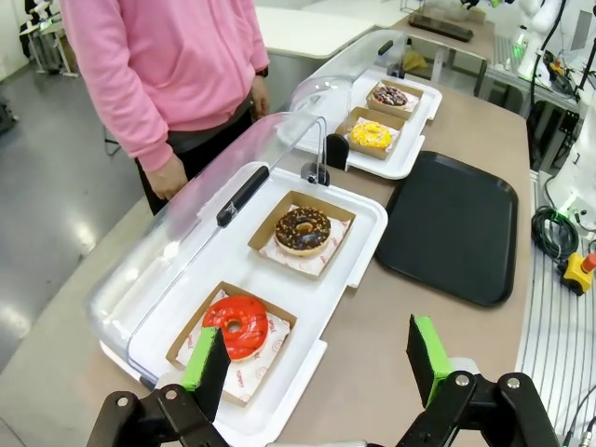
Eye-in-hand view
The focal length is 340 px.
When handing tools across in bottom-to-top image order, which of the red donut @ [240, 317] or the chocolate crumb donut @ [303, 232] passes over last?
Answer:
the chocolate crumb donut
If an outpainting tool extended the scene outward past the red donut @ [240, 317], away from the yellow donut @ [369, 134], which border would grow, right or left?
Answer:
left
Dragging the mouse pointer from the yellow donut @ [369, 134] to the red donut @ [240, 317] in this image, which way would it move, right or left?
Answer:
left
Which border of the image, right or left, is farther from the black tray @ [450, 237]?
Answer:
left
